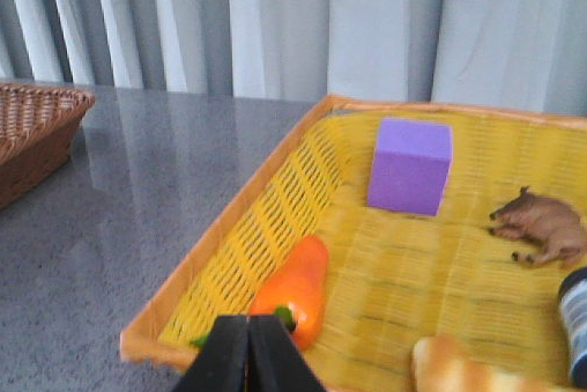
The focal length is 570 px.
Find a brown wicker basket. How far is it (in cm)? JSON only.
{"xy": [1, 112], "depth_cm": 67.4}
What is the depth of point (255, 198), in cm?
39.9
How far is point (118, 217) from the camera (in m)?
0.53
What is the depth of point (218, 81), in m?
0.85
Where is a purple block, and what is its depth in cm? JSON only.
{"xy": [411, 158], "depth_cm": 45.9}
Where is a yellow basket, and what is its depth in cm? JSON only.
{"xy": [409, 278], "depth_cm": 41.8}
